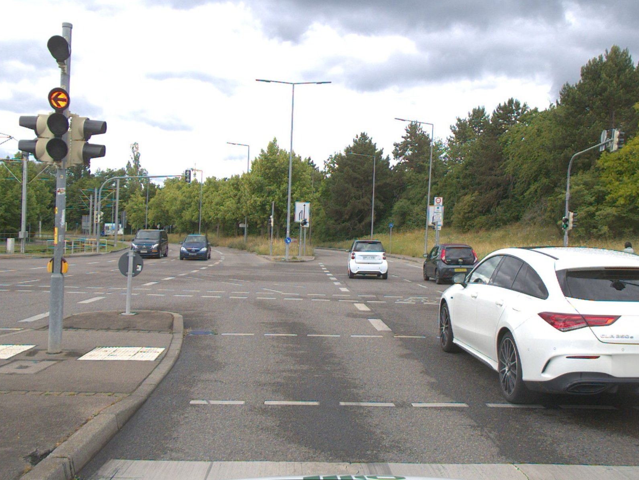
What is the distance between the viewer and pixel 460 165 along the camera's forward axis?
254 ft

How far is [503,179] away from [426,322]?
60055 mm

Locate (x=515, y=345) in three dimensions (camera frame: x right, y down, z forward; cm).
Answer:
(187, 96, 614)

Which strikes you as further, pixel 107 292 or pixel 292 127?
pixel 292 127

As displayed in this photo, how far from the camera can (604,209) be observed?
47815mm

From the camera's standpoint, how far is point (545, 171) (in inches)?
2694

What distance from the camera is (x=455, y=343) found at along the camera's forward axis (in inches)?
332

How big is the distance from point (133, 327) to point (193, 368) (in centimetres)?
322

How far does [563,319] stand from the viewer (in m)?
5.31

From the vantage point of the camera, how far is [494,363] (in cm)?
687

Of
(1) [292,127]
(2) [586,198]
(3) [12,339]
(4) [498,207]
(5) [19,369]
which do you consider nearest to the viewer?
(5) [19,369]

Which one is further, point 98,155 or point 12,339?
point 12,339

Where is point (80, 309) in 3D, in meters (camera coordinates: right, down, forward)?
(-4.79, 1.32, 12.96)

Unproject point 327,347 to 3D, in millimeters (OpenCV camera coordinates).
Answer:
(115, 1444, 9127)

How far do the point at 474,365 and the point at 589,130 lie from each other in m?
49.0

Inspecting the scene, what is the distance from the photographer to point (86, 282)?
67.5 feet

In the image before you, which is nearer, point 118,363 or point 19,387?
point 19,387

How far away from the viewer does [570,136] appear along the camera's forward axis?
54.5 m

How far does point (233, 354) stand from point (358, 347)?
5.95ft

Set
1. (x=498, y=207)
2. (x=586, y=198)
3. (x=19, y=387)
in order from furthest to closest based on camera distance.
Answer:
1. (x=498, y=207)
2. (x=586, y=198)
3. (x=19, y=387)

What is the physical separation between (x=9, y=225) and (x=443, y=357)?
263 feet

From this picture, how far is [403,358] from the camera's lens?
826cm

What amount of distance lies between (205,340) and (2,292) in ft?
31.8
